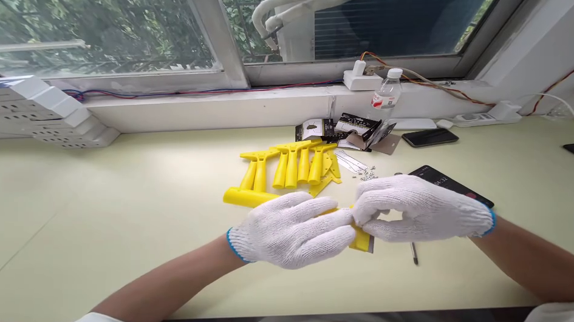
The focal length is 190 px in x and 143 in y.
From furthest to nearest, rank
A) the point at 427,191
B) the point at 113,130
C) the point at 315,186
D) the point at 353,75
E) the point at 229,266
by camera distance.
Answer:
the point at 113,130 > the point at 353,75 > the point at 315,186 > the point at 229,266 > the point at 427,191

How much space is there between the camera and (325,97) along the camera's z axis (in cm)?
55.2

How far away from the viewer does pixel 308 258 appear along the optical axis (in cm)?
16.8

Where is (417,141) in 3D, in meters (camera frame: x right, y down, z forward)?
(0.516, -0.101, 0.720)

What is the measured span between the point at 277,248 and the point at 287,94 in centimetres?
53.2

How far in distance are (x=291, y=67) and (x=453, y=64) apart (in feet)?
1.604

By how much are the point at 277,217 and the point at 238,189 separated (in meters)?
0.077

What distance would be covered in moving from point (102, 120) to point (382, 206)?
85.7 cm

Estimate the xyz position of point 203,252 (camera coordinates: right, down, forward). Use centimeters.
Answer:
(-10.6, 15.5, 26.0)

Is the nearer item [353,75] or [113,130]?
[353,75]

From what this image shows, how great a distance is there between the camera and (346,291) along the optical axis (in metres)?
0.305

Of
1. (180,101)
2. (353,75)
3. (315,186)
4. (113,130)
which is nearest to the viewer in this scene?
(315,186)

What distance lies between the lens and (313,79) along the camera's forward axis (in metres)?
0.604

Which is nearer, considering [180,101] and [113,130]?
[180,101]

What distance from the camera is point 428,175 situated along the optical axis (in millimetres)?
441

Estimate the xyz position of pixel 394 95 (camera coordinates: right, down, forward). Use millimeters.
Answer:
(283, -228, 481)

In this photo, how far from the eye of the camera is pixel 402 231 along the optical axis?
0.180 meters

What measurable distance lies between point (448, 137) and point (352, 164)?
1.618ft

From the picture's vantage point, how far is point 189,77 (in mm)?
587

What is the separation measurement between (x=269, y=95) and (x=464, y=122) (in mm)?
631

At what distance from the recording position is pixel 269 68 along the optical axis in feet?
1.916

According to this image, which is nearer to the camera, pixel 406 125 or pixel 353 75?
pixel 353 75

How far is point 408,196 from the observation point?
0.567 ft
